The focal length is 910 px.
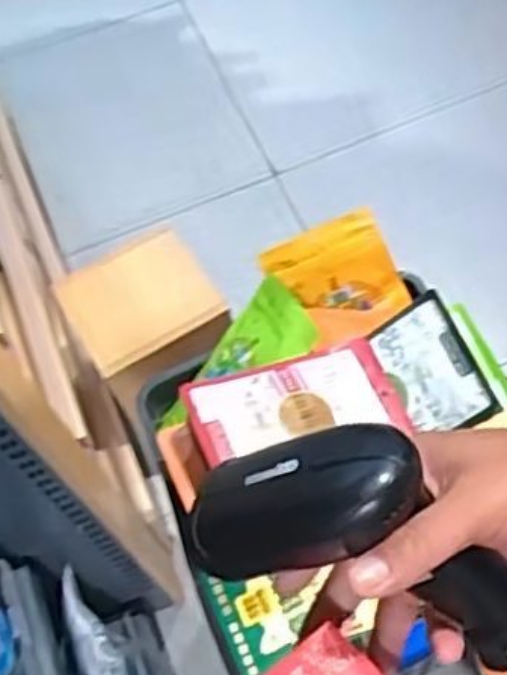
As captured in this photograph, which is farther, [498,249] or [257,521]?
[498,249]

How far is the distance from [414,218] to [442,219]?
62mm

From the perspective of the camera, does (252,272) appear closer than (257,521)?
No

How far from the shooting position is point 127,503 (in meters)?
1.256

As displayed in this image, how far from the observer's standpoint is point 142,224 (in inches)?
74.02

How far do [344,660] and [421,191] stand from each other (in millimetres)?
1622

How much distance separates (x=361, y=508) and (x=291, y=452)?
0.145ft

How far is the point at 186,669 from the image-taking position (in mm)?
1426

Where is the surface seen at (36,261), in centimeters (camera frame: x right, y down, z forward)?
(-32.9, -11.6, 148.2)

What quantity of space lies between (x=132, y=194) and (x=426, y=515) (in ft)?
5.171

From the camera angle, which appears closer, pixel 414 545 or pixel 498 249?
pixel 414 545

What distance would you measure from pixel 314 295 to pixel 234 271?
79.7 centimetres

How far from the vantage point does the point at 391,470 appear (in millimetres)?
361

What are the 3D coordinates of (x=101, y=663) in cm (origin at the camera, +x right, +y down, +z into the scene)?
(-18.0, 39.6, 113.6)

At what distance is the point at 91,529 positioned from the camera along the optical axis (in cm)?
115.3

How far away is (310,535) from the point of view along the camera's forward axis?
0.356 metres

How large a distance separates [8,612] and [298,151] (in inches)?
51.52

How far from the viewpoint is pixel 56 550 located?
3.740ft

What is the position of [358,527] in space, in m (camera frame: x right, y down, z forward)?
(0.042, 0.075, 0.353)

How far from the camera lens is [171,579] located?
146.1 cm

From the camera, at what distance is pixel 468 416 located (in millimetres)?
834
